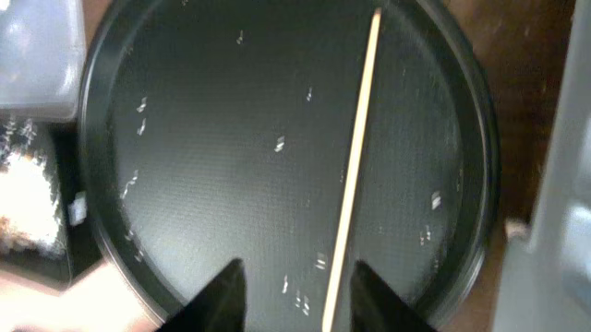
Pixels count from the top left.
Tell me how far it is between the point at (371,200) and the point at (289,191). Answer in inches. Number only. 2.5
Which is further into the scene, the point at (454,288) or the point at (289,191)? point at (289,191)
depth of the point at (552,227)
Answer in inches. Number only. 5.7
